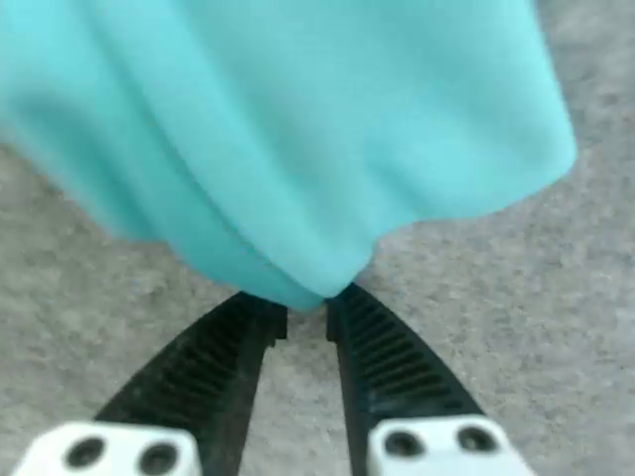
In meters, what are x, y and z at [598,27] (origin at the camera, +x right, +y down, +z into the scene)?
(0.052, -0.037, 0.082)

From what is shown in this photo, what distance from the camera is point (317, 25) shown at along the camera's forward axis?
8.7 cm

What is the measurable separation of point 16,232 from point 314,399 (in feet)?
0.323

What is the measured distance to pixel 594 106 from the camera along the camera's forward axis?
90 mm

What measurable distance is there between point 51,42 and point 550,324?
136 mm

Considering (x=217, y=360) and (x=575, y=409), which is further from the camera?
(x=575, y=409)

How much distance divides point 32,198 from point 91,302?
0.111 feet

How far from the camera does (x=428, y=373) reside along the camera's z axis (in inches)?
3.64

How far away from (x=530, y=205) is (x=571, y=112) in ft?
0.071

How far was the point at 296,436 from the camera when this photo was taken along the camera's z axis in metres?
0.158

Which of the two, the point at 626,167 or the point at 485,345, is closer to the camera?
the point at 626,167

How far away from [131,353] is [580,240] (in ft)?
0.421

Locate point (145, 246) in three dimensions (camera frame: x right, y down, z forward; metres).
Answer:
(-0.043, 0.004, 0.115)

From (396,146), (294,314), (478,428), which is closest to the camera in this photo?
(478,428)

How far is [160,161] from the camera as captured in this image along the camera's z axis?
0.340ft

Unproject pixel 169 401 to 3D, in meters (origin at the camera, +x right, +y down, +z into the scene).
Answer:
(-0.027, 0.032, 0.085)

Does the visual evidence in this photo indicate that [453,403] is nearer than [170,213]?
Yes

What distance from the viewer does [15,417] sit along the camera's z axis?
16.2cm

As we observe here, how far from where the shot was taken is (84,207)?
11.0cm

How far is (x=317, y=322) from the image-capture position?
0.417ft

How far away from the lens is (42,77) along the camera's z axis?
9.3 centimetres

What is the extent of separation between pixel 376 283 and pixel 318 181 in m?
0.032

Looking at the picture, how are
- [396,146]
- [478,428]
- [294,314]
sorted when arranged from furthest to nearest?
[294,314] → [396,146] → [478,428]
